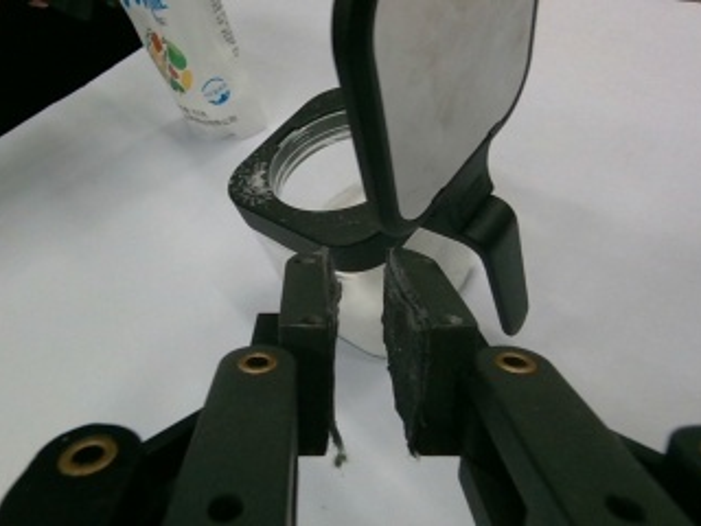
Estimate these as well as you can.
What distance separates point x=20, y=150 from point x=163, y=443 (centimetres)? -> 47
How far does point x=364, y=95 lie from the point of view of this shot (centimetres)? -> 9
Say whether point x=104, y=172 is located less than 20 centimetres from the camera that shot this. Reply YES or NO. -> NO
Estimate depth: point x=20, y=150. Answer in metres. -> 0.42
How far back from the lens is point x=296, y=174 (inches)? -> 8
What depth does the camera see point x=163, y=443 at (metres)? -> 0.06
